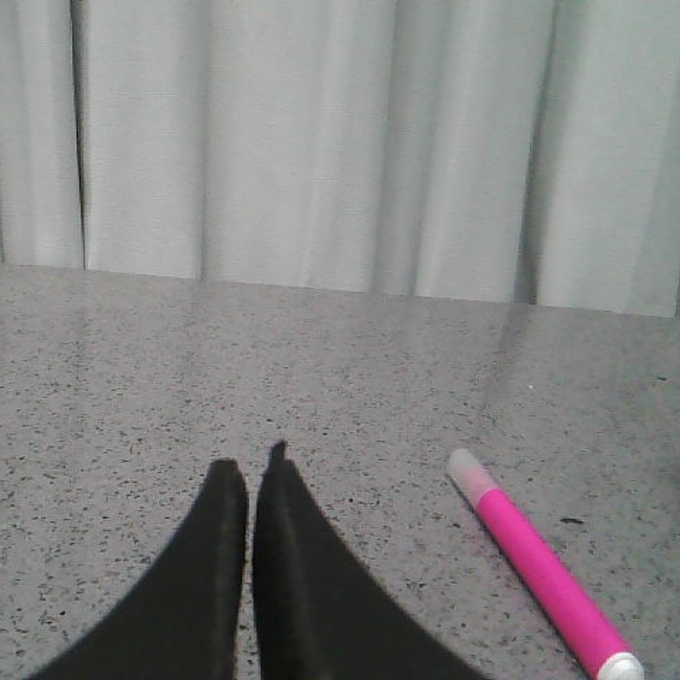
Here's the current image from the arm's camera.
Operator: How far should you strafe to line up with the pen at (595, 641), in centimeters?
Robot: Right: 11.2 centimeters.
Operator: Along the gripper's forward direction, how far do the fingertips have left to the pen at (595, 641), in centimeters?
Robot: 7.8 centimeters.
